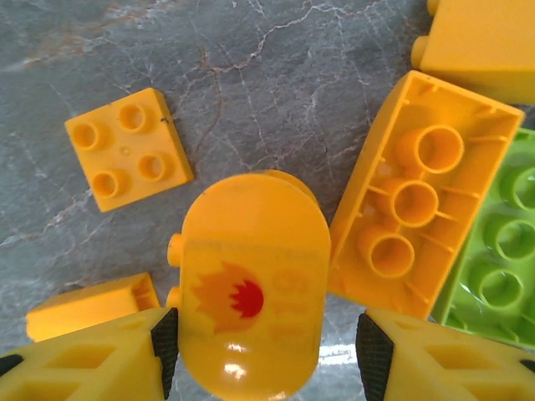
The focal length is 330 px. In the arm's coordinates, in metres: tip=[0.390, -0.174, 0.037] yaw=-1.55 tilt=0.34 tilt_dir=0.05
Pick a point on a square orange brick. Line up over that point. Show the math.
Square orange brick: pixel (128, 149)
Spot straight below the gripper: (267, 322)
Offset right in the image ≈ -0.044 m
Offset up in the image ≈ 0.051 m
Image right, in the arm's axes = (cos(yaw), sin(yaw)) = (cos(-1.55), sin(-1.55)) = (0.021, -1.000)
Image up, in the arm's axes = (-sin(yaw), cos(yaw)) = (1.000, 0.021)
Move = offset right * image right + offset up * image up = -0.044 * (0.021, -1.000) + 0.051 * (1.000, 0.021) = (0.050, 0.045) m
New position = tip + move = (0.390, -0.174) + (0.050, 0.045) = (0.440, -0.129) m
Length of the move = sqrt(0.050^2 + 0.045^2) = 0.067 m
Already lined up (within 0.02 m)? 0.067 >= 0.02, so no
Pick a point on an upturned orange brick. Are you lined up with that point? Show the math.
Upturned orange brick: pixel (422, 217)
Spot straight below the gripper: (267, 322)
Offset right in the image ≈ 0.044 m
Offset up in the image ≈ 0.030 m
Image right, in the arm's axes = (cos(yaw), sin(yaw)) = (cos(-1.55), sin(-1.55)) = (0.021, -1.000)
Image up, in the arm's axes = (-sin(yaw), cos(yaw)) = (1.000, 0.021)
Move = offset right * image right + offset up * image up = 0.044 * (0.021, -1.000) + 0.030 * (1.000, 0.021) = (0.031, -0.043) m
New position = tip + move = (0.390, -0.174) + (0.031, -0.043) = (0.421, -0.217) m
Length of the move = sqrt(0.031^2 + (-0.043)^2) = 0.053 m
Lined up (within 0.02 m)? 0.053 >= 0.02, so no
